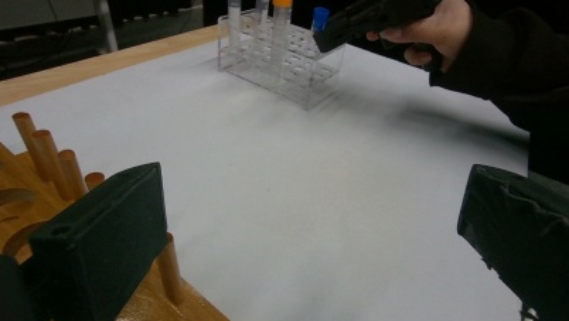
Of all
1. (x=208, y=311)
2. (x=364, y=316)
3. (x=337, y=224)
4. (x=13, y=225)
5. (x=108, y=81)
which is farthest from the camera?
(x=108, y=81)

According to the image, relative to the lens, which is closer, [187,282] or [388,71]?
[187,282]

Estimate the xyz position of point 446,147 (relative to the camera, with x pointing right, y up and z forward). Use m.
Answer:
(0.197, 0.015, 0.374)

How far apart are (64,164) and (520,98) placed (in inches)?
16.67

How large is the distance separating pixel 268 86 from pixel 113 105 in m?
0.189

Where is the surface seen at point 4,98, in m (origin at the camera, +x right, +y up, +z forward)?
(-0.338, 0.075, 0.368)

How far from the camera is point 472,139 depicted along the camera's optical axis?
1.301 ft

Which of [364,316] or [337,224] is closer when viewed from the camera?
[364,316]

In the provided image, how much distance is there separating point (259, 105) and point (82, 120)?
0.197 m

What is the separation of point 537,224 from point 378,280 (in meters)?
0.180

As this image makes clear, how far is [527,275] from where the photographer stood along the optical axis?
0.220 ft

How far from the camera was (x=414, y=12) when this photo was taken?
0.989 feet

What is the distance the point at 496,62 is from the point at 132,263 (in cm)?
37.7

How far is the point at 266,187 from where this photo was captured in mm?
285

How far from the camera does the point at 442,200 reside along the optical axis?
0.991 ft

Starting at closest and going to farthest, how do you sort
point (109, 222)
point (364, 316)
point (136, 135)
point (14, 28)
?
point (109, 222) → point (364, 316) → point (136, 135) → point (14, 28)

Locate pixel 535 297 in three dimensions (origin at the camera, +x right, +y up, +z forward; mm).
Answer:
(54, -30, 65)

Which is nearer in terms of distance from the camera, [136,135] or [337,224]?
[337,224]

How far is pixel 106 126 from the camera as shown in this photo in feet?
1.055

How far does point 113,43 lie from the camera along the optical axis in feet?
5.397

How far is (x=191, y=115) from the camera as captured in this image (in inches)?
14.05

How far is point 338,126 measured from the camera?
1.246 feet

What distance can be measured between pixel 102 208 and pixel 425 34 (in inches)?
13.41
